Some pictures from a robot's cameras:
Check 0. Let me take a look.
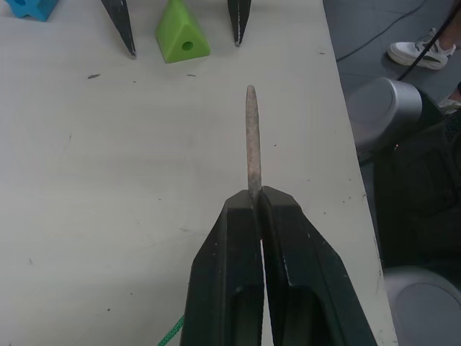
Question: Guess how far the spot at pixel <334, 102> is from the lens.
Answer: I'd say 18.6 cm.

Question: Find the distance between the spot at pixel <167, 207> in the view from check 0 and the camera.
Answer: I'd estimate 14.4 cm.

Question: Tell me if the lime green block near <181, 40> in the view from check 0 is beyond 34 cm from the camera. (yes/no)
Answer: no

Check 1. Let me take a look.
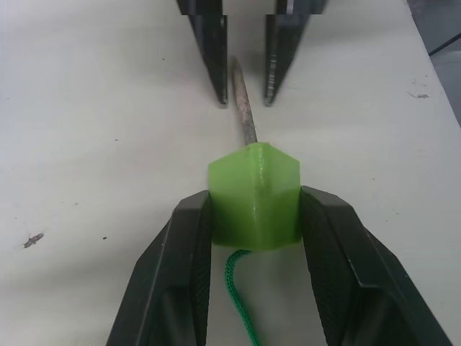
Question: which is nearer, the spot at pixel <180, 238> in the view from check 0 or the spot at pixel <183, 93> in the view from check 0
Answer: Pretty sure it's the spot at pixel <180, 238> in the view from check 0.

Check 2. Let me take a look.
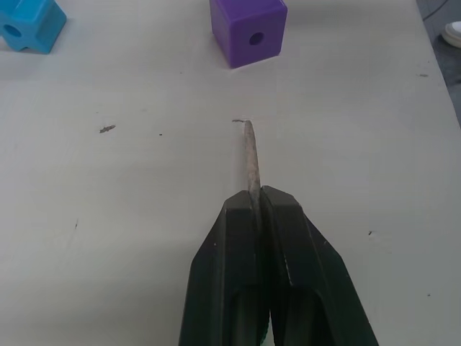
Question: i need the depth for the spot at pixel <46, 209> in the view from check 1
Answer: Maybe 10.3 cm.

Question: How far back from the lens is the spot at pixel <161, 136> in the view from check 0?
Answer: About 16.2 cm from the camera.

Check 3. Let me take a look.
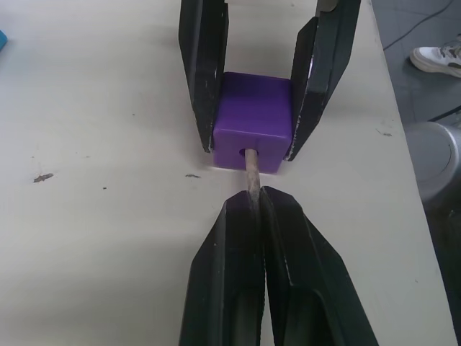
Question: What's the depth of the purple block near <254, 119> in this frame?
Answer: I'd say 10.0 cm.

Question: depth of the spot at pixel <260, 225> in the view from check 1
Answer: Its depth is about 7.9 cm.

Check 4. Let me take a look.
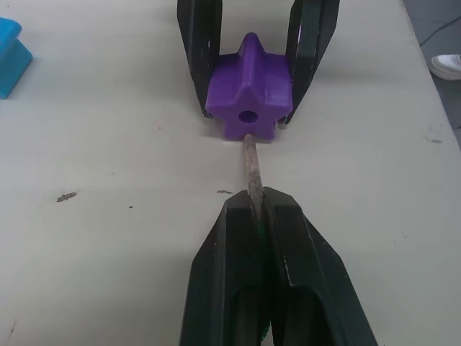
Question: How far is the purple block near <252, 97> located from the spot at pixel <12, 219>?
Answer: Roughly 10.0 cm.

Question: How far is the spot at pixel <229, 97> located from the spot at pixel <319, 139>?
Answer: roughly 4.5 cm

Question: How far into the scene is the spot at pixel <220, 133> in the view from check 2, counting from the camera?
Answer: Maybe 12.9 cm.

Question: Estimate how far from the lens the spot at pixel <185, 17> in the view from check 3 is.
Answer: Maybe 9.3 cm.

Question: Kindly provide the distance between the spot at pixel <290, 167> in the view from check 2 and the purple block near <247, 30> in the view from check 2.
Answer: Looks like 6.7 cm.

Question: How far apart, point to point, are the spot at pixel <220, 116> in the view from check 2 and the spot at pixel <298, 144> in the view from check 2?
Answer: Around 3.8 cm.

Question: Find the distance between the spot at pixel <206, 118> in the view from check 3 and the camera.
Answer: It's 9.9 cm away.

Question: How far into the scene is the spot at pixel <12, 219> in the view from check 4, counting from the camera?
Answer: I'd say 10.5 cm.

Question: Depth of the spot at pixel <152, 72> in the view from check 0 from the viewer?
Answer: About 18.3 cm from the camera.

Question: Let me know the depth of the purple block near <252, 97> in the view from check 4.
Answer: Close to 10.1 cm.

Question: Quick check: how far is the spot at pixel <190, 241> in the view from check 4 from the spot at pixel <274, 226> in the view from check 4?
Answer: Roughly 4.0 cm in a straight line.

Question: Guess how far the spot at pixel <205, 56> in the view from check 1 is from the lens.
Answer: 10.1 cm or so.

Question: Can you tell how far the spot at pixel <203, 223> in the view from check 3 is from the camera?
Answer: It's roughly 11.0 cm from the lens.

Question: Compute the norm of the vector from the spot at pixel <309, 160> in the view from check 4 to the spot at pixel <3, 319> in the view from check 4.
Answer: Roughly 12.0 cm.

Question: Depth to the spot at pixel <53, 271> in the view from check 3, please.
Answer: It's about 9.9 cm away.

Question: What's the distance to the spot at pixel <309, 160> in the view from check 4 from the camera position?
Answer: About 11.9 cm.

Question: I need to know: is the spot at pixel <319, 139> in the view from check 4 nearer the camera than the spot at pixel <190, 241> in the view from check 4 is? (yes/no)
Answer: no

